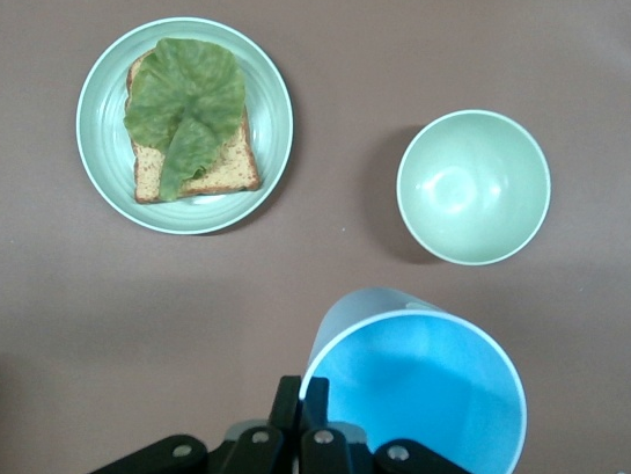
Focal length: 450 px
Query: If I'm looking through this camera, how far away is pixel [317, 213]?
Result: 44 cm
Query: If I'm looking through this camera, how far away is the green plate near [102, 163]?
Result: 43 cm
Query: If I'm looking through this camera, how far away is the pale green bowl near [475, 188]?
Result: 43 cm
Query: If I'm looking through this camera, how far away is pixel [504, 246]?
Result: 40 cm
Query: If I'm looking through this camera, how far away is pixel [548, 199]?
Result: 38 cm
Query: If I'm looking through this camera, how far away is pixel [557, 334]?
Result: 44 cm
